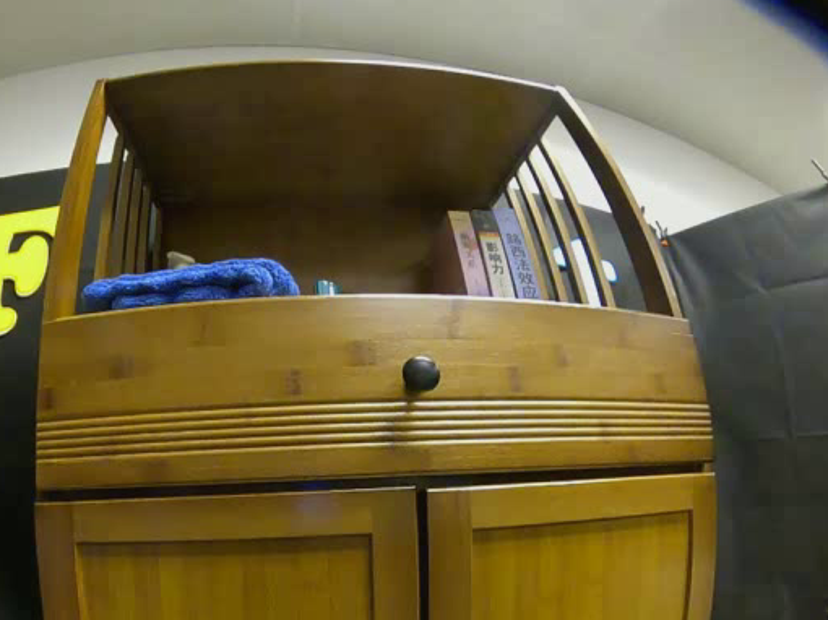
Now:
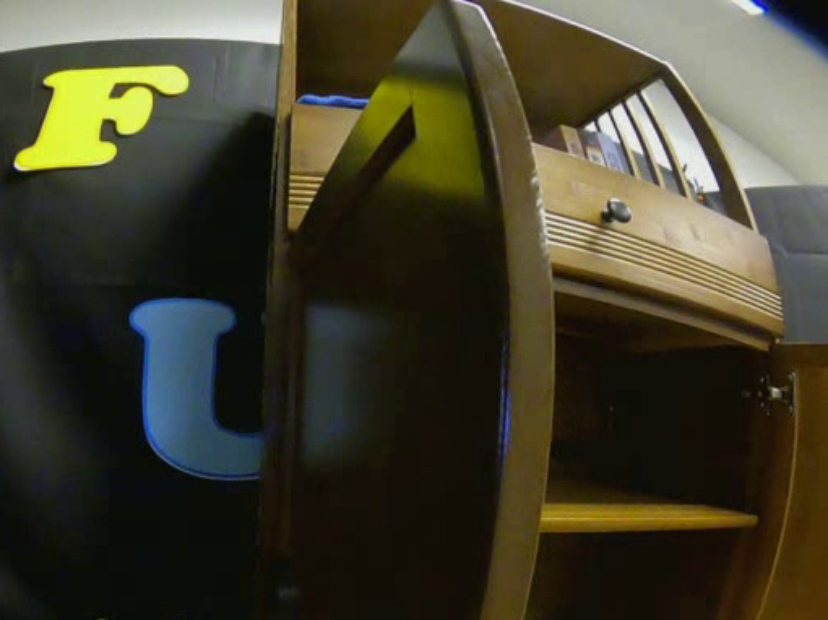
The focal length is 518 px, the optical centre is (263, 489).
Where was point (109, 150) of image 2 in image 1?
[10, 316]
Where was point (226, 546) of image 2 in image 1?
out of view
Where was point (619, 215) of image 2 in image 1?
[421, 379]
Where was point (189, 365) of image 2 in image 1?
hidden
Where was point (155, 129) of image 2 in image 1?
[50, 288]
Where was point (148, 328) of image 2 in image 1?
hidden
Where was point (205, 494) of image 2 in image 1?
out of view
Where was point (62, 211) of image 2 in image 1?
out of view
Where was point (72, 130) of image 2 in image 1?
out of view
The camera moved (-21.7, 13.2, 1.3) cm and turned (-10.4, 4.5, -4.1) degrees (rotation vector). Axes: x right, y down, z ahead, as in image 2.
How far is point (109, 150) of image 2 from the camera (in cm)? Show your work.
In image 1: (10, 316)
Lens distortion: too large to triangulate
Depth by eye ≈ 66.6 cm
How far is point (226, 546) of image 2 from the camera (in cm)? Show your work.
In image 1: out of view, so can't triangulate
Depth by eye ≈ 80.7 cm
